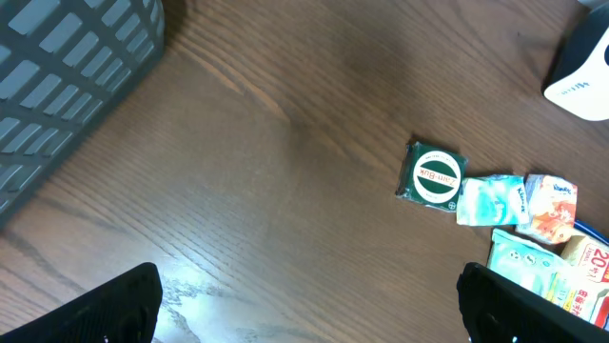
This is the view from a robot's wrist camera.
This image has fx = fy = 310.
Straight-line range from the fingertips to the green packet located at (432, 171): 0.273m.
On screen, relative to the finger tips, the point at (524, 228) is higher.
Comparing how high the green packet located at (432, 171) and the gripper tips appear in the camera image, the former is higher.
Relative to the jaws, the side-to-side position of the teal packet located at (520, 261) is 0.241m right.
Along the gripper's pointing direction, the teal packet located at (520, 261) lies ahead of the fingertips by 0.195m.
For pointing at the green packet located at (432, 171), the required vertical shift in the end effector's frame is down.
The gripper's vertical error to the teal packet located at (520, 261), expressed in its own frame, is 0.169m down.
